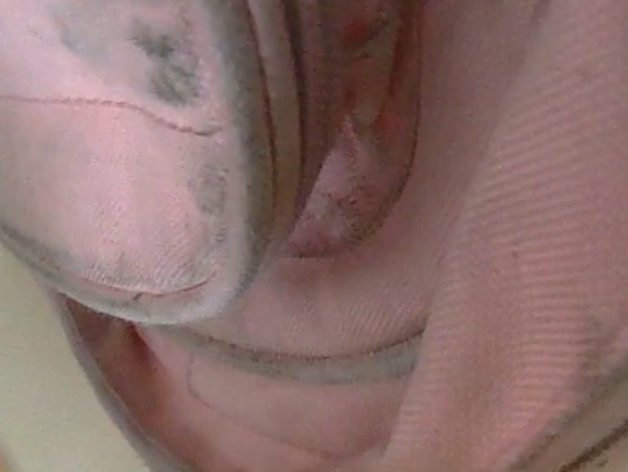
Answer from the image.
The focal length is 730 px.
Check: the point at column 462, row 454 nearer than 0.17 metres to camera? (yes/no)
yes

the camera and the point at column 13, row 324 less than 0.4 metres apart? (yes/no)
no

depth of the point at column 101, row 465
0.657 metres

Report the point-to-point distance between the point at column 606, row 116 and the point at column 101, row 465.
0.666 metres

